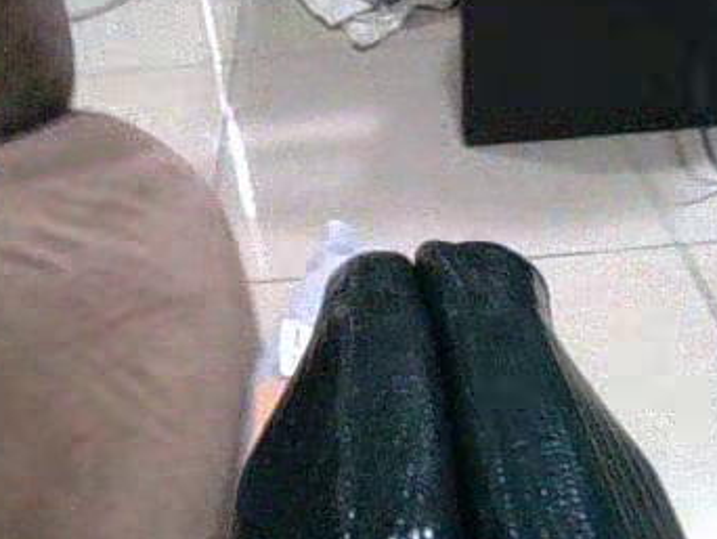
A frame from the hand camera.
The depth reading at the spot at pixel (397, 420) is 6 centimeters.
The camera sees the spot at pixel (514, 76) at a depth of 104 centimeters.
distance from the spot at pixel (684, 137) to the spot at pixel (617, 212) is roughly 18 centimeters
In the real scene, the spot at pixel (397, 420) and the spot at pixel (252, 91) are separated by 123 centimeters, point to point.
